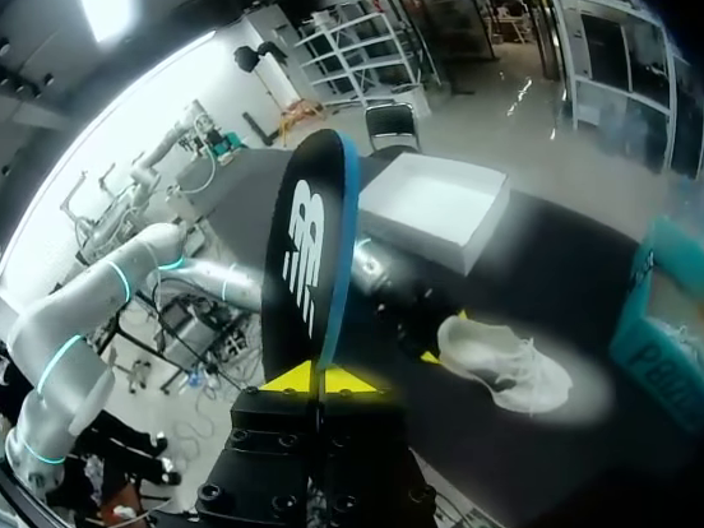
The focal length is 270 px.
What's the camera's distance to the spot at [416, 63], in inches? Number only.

107.6

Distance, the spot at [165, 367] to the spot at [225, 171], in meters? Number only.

1.886

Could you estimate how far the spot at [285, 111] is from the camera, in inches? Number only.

171.7

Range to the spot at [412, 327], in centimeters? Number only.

52.1

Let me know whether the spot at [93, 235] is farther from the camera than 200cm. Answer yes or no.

No

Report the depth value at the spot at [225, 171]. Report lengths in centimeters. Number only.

202.8

